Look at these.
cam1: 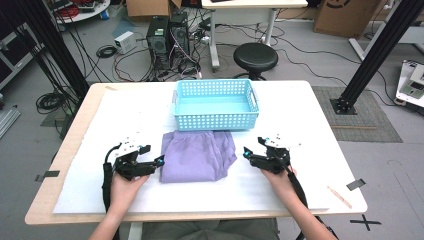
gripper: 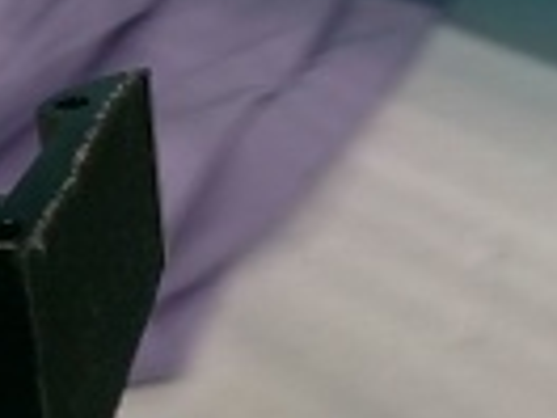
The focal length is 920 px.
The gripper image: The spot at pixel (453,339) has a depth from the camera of 16.0 cm.
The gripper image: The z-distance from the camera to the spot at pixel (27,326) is 7.4 cm.
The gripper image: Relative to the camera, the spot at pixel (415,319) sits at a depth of 16.4 cm.
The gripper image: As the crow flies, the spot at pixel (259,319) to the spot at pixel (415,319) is 2.8 cm.
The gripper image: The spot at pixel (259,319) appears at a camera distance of 16.7 cm.
